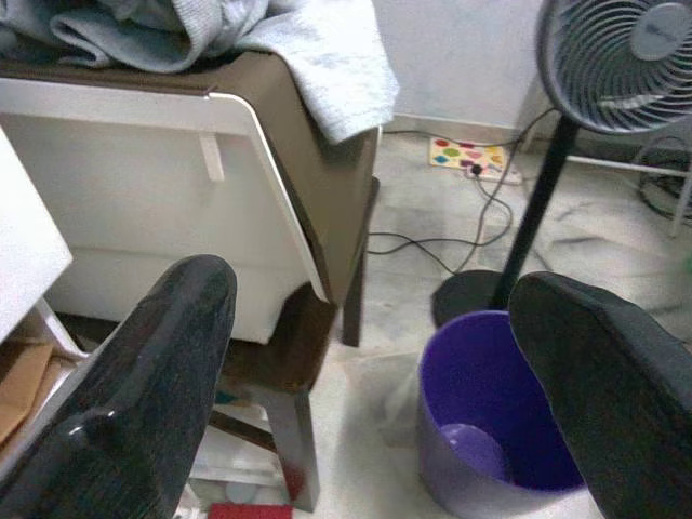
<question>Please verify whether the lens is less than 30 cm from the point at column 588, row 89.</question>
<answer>no</answer>
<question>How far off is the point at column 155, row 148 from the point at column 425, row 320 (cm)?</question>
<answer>That's roughly 86.2 cm.</answer>
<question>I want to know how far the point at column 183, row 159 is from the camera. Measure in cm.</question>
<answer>Approximately 26.9 cm.</answer>
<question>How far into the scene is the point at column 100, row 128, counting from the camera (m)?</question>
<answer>That's 0.259 m.</answer>
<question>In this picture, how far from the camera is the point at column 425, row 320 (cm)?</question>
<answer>The depth is 104.4 cm.</answer>
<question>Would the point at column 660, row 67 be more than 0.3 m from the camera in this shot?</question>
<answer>yes</answer>
